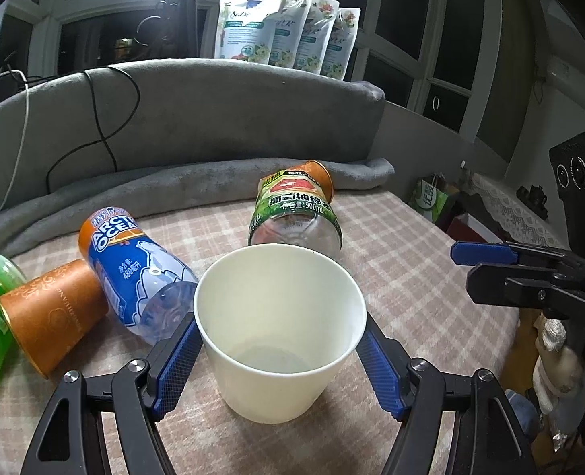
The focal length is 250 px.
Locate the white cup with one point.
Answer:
(279, 333)

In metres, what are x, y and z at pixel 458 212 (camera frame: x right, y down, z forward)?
(0.623, -0.102, 0.773)

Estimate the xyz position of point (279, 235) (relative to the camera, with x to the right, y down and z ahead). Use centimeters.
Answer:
(-1.1, -0.1, 20.4)

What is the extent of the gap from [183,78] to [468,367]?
463 mm

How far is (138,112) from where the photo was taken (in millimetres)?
234

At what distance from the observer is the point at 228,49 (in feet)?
1.146

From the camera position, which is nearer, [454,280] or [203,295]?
[203,295]

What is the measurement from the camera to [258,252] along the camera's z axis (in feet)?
0.420

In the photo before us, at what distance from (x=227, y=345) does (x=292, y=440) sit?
7.8 cm

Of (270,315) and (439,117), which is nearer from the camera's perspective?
(270,315)

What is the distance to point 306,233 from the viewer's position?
205 millimetres

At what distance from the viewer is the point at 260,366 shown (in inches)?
5.87

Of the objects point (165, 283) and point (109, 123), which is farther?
point (109, 123)

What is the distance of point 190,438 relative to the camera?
0.350 ft

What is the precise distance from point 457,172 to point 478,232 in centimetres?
29.1

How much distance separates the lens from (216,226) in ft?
0.956

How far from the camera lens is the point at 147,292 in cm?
12.8

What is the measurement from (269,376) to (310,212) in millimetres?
141
